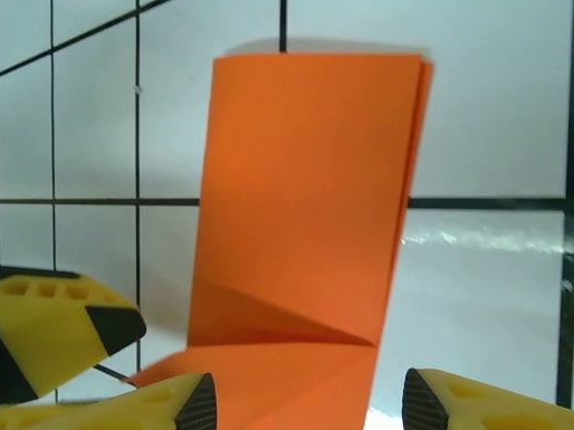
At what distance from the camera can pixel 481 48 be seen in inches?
5.03

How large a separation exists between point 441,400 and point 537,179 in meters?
0.07

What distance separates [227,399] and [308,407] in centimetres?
4.0

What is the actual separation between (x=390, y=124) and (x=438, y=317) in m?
0.06

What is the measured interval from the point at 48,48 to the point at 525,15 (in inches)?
11.64

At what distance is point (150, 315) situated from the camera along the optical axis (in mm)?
232

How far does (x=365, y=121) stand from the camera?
0.15m

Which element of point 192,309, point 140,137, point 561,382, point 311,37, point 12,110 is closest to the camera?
point 561,382

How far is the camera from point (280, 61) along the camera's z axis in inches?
6.88

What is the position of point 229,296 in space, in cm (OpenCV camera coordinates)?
(-2.5, 3.6, 19.4)

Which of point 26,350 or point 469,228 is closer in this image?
point 469,228

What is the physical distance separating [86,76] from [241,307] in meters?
0.18

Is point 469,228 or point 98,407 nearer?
point 98,407

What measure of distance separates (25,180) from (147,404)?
0.31 m

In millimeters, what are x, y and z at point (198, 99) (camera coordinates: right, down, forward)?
(-41, -53, 207)

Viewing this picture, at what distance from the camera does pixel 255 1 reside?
0.18 metres

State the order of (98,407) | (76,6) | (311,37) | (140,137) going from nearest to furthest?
1. (98,407)
2. (311,37)
3. (140,137)
4. (76,6)

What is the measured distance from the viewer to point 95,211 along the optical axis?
0.873ft

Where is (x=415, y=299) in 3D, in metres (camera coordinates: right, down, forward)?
(0.042, 0.027, 0.140)

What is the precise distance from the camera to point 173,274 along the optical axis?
22.0cm

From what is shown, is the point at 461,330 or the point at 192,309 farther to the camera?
the point at 192,309

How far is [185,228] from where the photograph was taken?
0.698ft

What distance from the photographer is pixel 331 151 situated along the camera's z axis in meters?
0.16
